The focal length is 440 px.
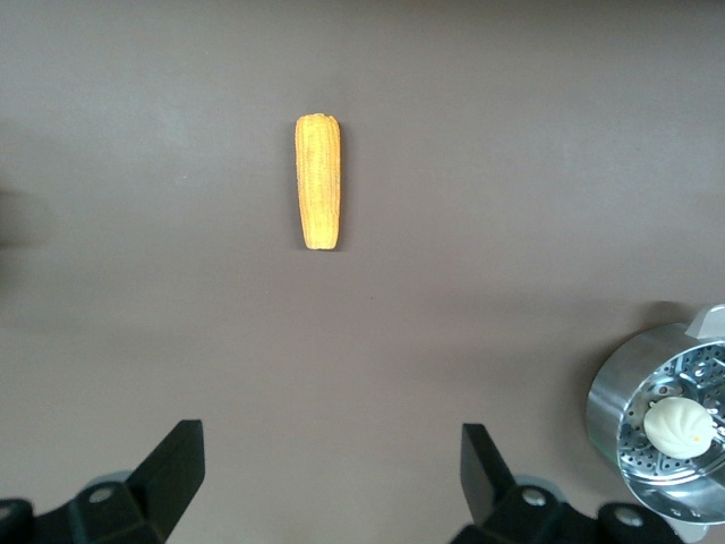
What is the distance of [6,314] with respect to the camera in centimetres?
56.7

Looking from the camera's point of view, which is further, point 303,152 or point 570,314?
point 570,314

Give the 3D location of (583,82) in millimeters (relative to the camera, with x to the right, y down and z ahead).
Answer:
(263, -231, 523)

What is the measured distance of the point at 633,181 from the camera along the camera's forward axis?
1.786ft

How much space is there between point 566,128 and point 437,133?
0.520 ft

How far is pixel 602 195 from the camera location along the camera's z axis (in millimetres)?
547

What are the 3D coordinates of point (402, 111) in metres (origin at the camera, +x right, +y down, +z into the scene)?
(0.045, -0.195, 0.527)

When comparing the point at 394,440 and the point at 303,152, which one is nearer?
the point at 303,152

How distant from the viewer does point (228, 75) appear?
518 millimetres

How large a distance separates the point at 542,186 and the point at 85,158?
1.854 feet

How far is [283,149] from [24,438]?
532mm

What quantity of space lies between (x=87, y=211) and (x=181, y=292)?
15.3 cm

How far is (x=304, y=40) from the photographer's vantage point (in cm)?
51.2

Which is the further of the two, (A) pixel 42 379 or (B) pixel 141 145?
(A) pixel 42 379

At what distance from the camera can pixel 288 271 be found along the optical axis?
0.56 m

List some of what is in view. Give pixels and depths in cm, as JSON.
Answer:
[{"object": "white bun", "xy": [679, 426], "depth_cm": 55.4}]

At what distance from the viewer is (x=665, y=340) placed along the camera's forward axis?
0.54 meters

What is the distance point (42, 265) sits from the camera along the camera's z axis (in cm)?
55.6
